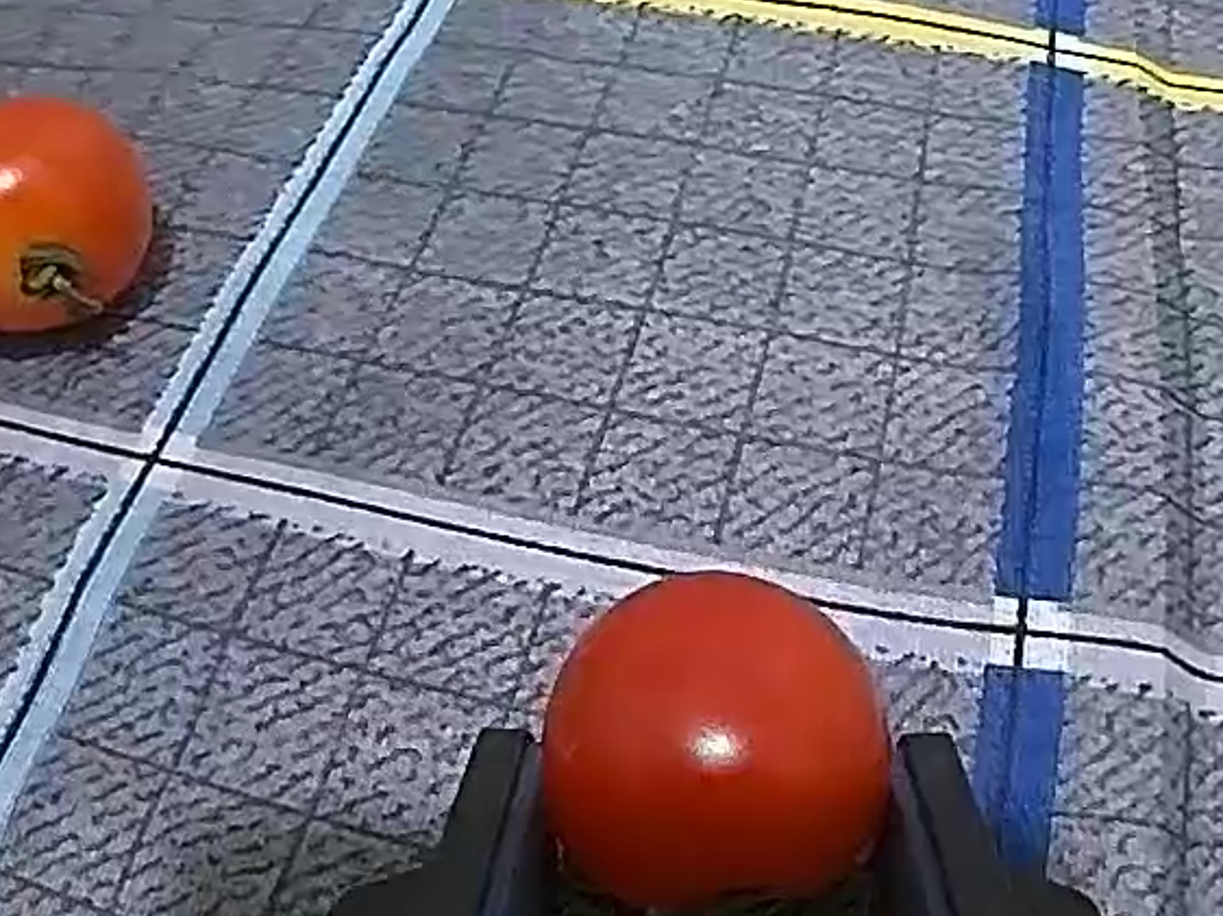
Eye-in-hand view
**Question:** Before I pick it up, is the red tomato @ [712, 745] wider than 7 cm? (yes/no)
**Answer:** No.

